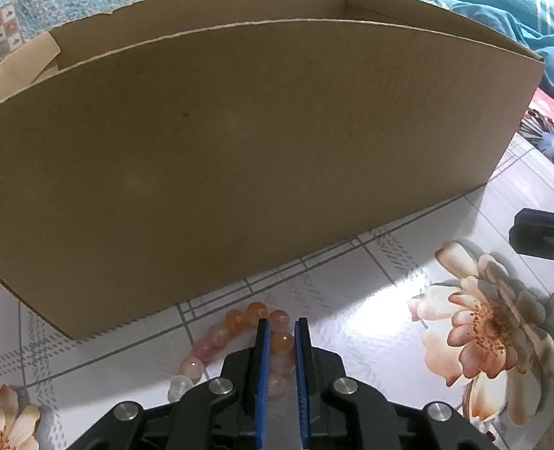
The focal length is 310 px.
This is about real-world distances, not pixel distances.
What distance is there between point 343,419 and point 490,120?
165 mm

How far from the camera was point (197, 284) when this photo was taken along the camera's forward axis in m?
0.13

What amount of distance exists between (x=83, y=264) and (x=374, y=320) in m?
0.12

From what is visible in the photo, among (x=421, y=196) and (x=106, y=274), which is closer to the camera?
(x=106, y=274)

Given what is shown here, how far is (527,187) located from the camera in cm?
19.4

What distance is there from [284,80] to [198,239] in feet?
0.20

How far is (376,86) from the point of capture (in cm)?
8.6

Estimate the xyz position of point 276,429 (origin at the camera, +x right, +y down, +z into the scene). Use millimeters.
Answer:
(-1, 80, 100)

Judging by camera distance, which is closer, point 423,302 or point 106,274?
point 106,274

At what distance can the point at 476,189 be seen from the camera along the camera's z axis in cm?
19.7

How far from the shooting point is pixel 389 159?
12.1cm

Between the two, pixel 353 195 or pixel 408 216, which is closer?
pixel 353 195

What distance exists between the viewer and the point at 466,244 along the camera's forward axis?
0.16 m

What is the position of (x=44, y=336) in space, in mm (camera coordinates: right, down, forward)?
(-124, 55, 118)

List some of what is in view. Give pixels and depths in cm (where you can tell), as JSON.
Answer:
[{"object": "table", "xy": [380, 295], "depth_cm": 14.0}, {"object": "bead bracelet", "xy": [231, 335]}, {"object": "cardboard box", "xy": [231, 160], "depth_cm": 8.7}]

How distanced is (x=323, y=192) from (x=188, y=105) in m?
0.07

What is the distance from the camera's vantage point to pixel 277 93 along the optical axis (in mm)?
76

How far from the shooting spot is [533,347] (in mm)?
114
